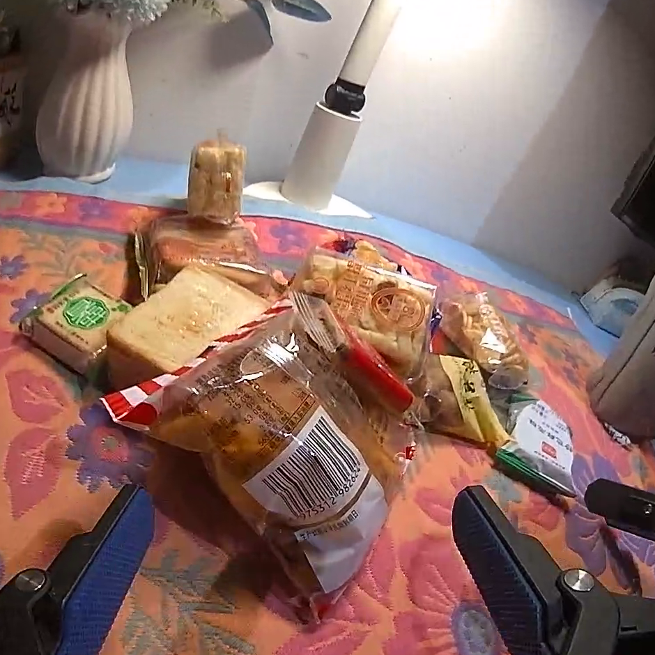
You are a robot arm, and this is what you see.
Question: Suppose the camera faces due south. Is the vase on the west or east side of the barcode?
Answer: east

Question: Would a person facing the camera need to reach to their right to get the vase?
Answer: yes

